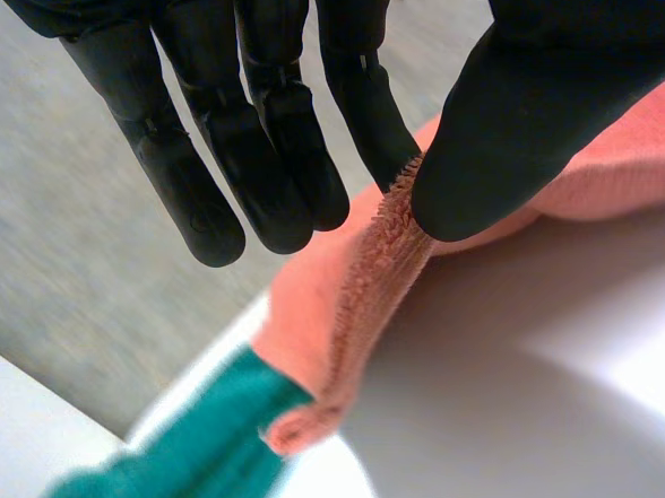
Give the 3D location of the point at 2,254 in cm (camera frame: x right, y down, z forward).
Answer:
(-38.1, 0.7, 51.2)

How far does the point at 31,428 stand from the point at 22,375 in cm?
7.7

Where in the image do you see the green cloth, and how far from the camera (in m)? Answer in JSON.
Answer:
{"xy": [189, 463], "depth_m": 0.238}

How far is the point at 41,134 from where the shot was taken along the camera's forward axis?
1.657 ft

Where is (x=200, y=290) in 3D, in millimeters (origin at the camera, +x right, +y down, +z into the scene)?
(-171, 54, 576)

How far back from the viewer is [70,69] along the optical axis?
50.3cm

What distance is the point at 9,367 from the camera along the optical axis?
20.06 inches

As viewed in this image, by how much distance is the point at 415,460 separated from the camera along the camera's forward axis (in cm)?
18.9

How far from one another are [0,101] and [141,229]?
0.199 meters

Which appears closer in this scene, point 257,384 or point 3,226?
point 257,384

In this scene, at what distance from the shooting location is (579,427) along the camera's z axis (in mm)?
150

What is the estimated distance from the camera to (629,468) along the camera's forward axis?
0.131 m

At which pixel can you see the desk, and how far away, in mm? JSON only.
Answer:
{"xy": [516, 412], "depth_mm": 171}

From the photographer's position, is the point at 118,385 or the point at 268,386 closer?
the point at 268,386

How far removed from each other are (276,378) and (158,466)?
0.077 meters

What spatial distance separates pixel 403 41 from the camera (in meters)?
0.599

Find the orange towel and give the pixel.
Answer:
(363,277)

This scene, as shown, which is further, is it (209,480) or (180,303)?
(180,303)

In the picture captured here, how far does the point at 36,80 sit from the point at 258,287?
34.6 centimetres

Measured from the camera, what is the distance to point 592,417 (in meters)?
0.150
